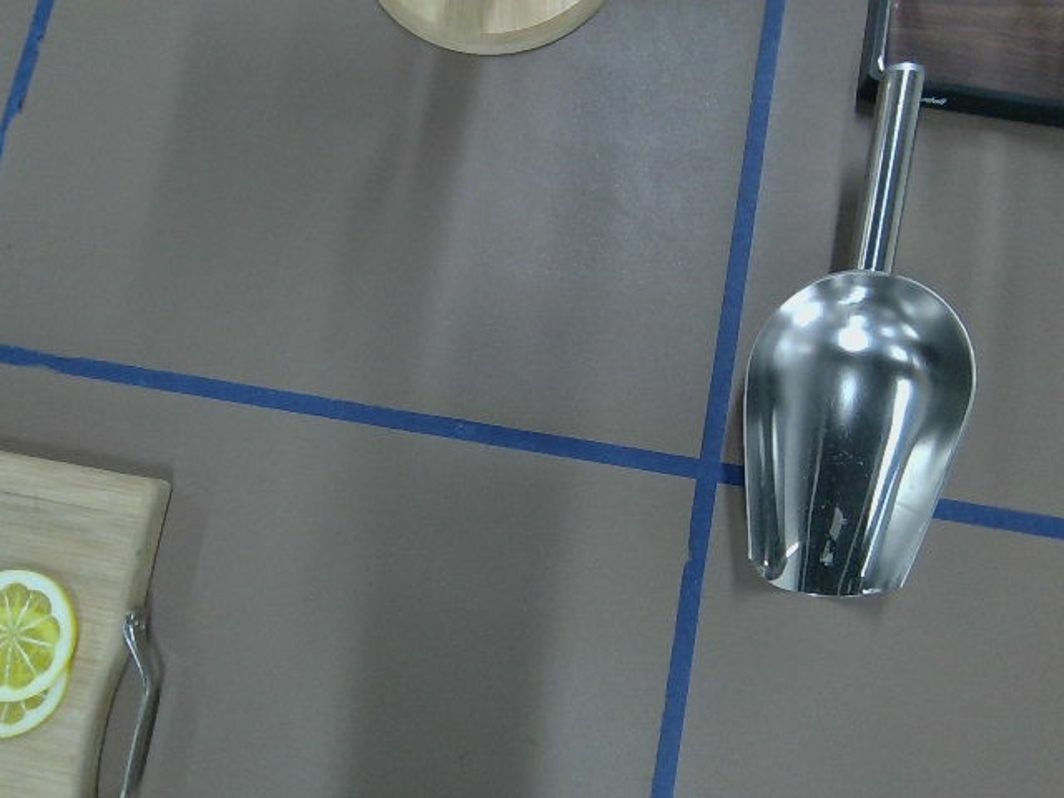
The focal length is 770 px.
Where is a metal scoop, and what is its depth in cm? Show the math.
Pixel: (862, 364)
Edges: (785, 303), (975, 371)
Span in pixels = √((975 - 785)² + (371 - 303)²) = 202 px
True span ≈ 8.4 cm
Distance from the camera = focal length · true span / span in pixels = 770 · 8.4 / 202 = 32.0 cm
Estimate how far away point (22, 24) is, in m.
0.428
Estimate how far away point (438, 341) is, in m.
0.389
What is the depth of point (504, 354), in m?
0.386
